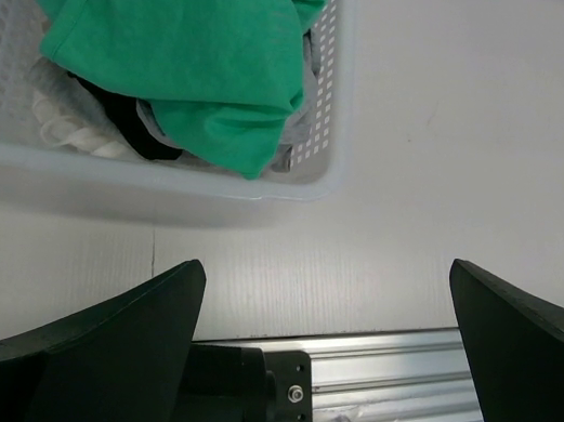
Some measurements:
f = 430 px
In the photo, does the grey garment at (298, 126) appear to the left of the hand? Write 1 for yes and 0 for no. 1
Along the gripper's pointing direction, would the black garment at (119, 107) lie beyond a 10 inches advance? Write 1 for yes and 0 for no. 0
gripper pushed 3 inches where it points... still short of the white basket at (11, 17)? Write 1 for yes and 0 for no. 1
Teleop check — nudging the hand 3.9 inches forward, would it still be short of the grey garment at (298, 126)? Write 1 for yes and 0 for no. 1
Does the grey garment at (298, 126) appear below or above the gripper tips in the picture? Above
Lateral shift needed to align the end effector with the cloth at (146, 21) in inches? Left by 4.1 inches
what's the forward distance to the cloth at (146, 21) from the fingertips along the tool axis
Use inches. 6.2 inches
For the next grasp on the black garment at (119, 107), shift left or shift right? Left
